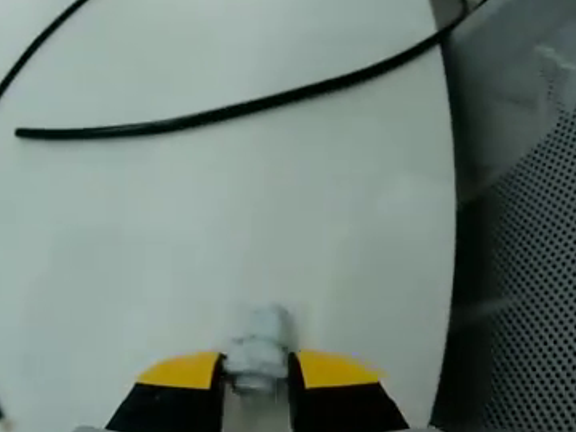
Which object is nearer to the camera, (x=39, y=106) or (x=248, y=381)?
(x=248, y=381)

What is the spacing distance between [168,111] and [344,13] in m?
0.147

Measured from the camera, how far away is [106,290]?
0.425 ft

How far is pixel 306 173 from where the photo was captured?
0.159 metres

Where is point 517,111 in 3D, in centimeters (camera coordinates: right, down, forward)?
(13.3, -5.7, 15.4)

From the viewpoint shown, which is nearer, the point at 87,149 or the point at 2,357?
the point at 2,357

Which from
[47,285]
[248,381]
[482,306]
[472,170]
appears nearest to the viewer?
[248,381]

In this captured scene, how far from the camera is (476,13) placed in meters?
0.183

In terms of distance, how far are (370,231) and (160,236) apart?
94 millimetres

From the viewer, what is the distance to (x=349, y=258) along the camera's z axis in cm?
14.6

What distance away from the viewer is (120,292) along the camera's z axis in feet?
0.428

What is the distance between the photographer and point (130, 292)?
0.131 metres

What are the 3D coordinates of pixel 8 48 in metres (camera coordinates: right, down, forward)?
(-0.227, -0.137, 0.182)

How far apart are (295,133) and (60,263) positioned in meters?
0.132

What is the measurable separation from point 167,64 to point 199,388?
176mm

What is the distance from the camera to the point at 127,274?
0.438ft

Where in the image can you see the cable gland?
(261, 344)

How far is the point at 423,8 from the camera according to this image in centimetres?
23.0
